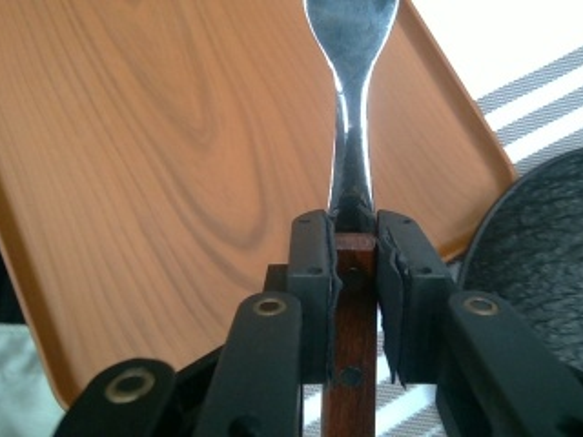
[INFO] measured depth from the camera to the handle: 9 cm
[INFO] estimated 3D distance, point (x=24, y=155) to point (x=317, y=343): 23 cm
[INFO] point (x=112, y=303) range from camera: 22 cm
